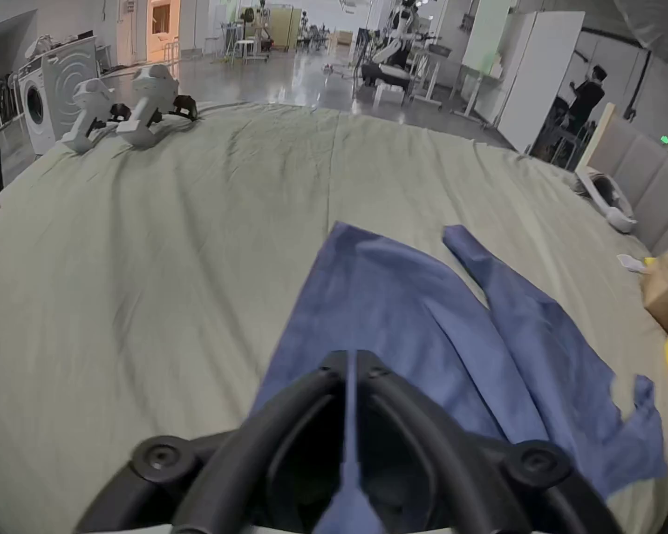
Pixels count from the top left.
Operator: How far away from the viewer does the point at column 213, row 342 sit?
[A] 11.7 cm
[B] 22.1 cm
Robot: [B]
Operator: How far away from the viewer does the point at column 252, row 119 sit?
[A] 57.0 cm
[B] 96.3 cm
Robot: [A]
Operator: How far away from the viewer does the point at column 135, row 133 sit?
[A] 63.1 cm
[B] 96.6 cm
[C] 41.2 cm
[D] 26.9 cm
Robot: [C]
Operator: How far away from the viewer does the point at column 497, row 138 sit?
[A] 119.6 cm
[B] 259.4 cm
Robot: [B]
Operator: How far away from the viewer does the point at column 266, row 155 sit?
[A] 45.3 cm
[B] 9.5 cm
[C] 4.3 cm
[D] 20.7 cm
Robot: [A]
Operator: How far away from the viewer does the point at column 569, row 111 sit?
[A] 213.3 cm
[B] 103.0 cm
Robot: [A]
